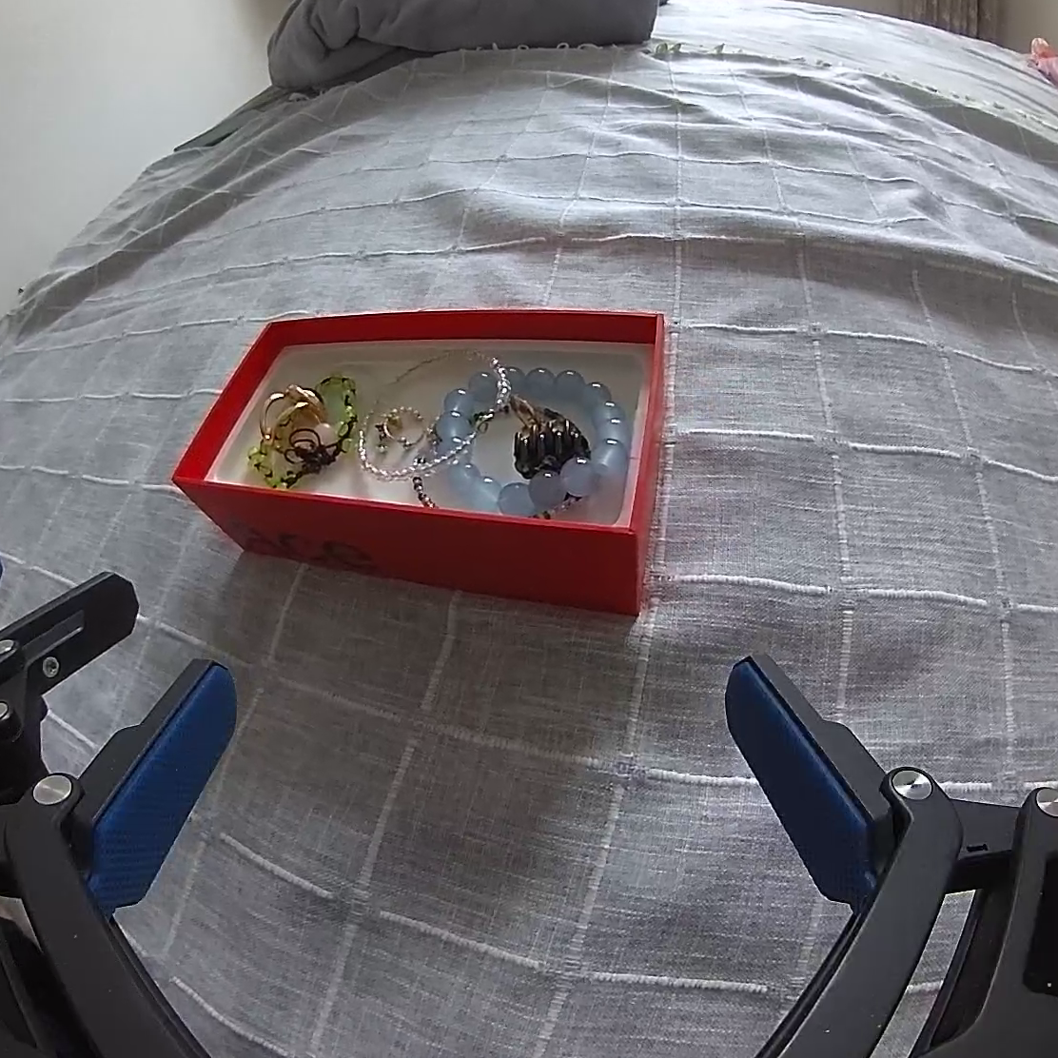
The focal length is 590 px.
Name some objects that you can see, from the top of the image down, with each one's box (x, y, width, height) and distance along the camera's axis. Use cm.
1. red box: [173, 310, 493, 305], 17.4 cm
2. blue bead bracelet: [434, 367, 198, 151], 18.0 cm

